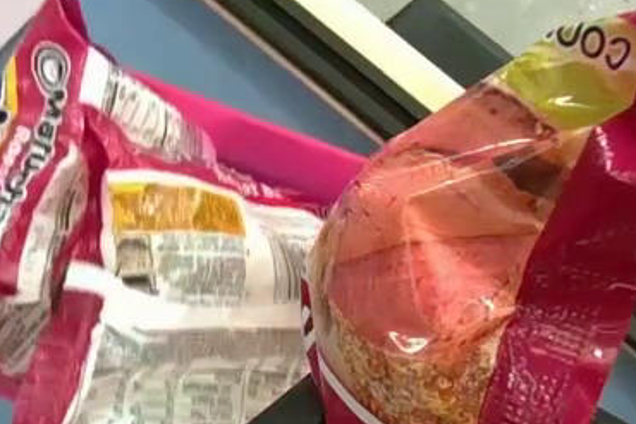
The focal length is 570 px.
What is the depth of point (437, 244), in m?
0.07
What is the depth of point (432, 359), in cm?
7.2
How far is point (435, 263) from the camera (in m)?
0.07
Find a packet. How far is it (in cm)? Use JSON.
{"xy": [504, 220], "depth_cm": 7.2}
